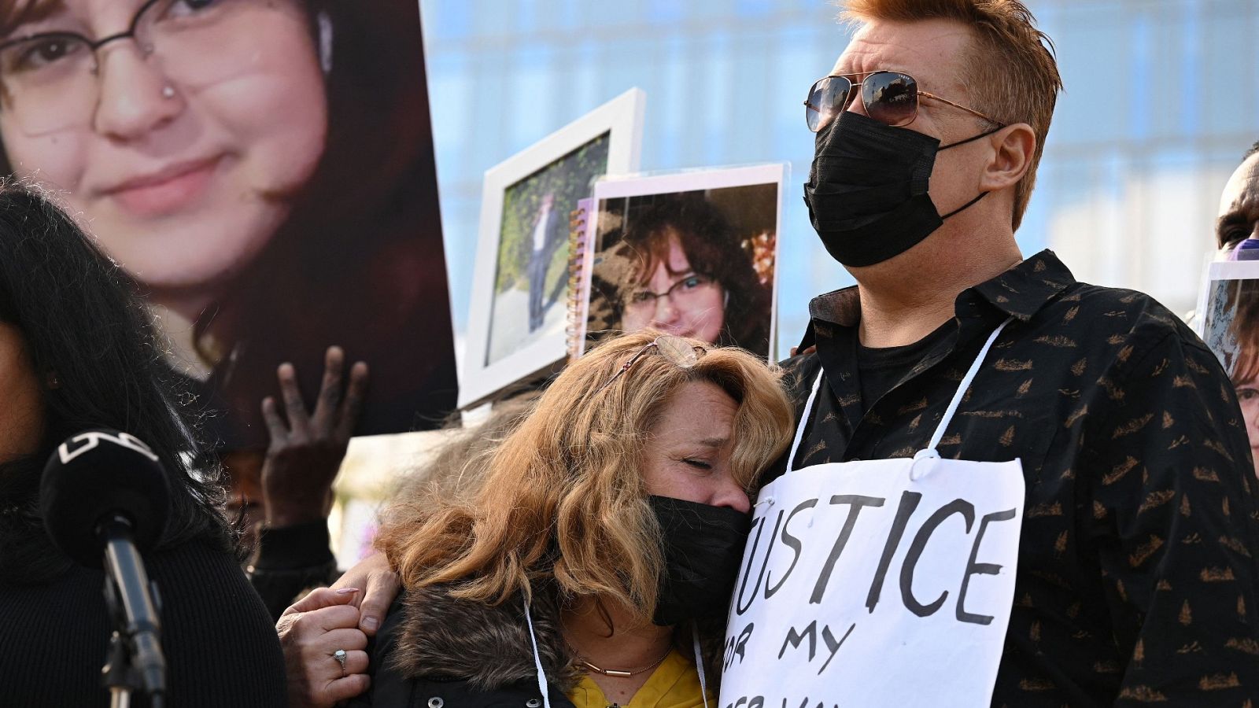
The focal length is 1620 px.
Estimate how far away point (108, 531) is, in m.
2.160
